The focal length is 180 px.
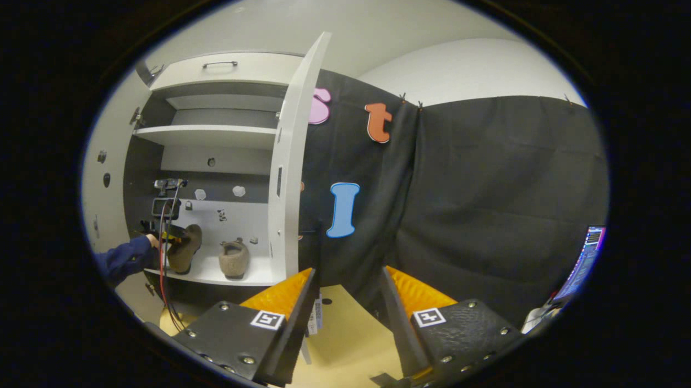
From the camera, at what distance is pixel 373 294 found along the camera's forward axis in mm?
1025

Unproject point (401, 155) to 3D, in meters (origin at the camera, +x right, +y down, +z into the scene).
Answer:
(0.311, -0.242, 0.933)

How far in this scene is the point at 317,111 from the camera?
73.9 cm

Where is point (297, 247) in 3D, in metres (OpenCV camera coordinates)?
(-0.051, 0.064, 0.176)

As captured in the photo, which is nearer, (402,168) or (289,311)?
(289,311)

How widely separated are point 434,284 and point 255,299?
37.40 inches

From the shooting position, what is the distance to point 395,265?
37.74 inches

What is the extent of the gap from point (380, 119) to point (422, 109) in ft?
1.36

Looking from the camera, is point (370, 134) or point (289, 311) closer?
point (289, 311)

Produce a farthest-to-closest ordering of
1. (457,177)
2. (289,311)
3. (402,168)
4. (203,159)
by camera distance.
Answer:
(402,168) > (457,177) > (203,159) > (289,311)

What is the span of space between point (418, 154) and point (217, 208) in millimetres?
1082

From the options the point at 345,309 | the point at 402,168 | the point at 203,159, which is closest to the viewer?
the point at 203,159

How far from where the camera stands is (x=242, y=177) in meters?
0.59

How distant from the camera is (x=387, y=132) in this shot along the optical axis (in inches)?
36.20

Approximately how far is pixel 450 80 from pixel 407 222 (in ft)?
4.76

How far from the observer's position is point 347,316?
2.036 ft

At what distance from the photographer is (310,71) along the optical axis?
0.537 feet

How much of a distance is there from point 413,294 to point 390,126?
100.1 cm

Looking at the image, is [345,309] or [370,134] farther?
[370,134]

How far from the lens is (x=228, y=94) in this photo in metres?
0.37

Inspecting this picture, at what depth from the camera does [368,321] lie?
1.901 ft

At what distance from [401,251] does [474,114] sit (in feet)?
3.35

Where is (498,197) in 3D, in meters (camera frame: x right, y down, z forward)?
(0.714, 0.015, 0.604)
